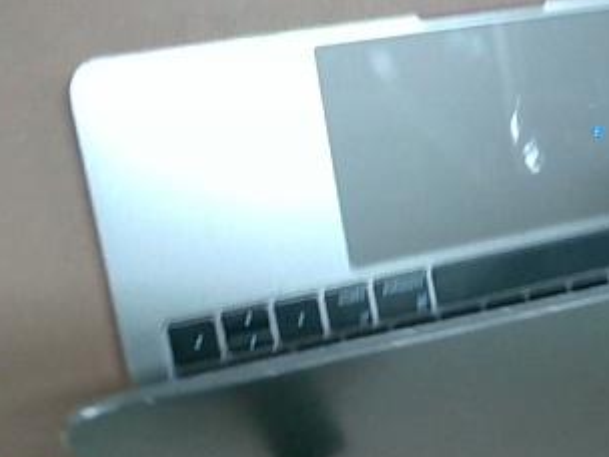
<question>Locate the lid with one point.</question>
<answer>565,431</answer>
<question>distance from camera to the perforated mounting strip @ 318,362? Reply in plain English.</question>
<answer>No perforated mounting strip in view, so I can't say.</answer>
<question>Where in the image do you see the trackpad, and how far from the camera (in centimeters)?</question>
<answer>489,121, 29.7 cm</answer>
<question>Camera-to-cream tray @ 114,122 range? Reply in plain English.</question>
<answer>I don't see a cream tray.</answer>
